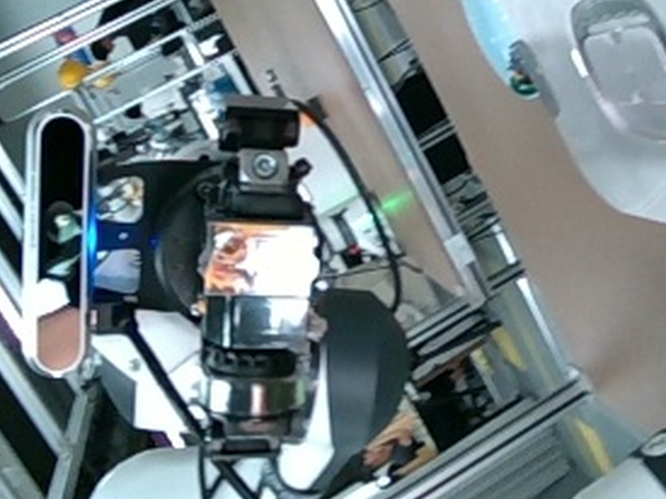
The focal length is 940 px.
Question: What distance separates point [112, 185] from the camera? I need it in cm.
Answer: approx. 45.1 cm

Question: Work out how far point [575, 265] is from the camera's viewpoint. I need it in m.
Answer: approx. 1.402 m

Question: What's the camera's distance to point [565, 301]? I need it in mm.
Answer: approx. 1556 mm

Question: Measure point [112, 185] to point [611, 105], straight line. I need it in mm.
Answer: approx. 328 mm

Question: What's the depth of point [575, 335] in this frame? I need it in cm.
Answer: approx. 162.2 cm

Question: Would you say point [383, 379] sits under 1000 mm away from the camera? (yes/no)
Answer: yes

